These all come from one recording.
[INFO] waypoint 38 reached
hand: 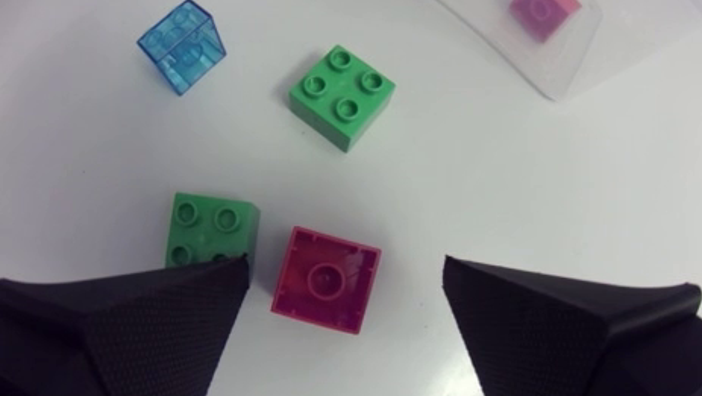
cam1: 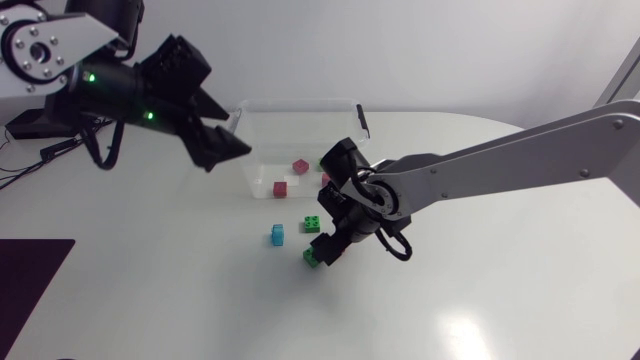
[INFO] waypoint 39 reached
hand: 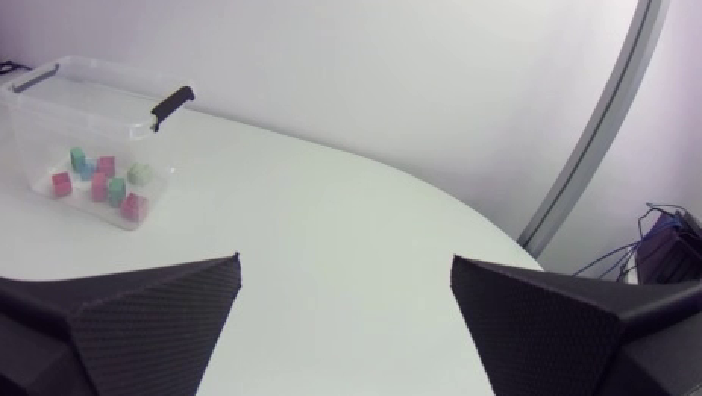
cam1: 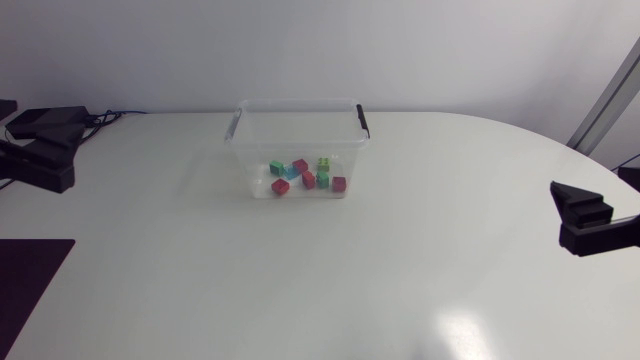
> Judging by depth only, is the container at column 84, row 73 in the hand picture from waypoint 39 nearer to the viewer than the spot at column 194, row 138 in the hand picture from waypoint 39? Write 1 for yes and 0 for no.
1
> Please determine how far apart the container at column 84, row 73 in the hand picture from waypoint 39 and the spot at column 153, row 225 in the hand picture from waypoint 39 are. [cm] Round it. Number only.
30
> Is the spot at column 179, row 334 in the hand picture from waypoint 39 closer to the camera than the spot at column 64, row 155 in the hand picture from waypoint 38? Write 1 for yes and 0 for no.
1
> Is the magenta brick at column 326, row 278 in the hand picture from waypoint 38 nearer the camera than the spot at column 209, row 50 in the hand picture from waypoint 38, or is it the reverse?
magenta brick at column 326, row 278 in the hand picture from waypoint 38
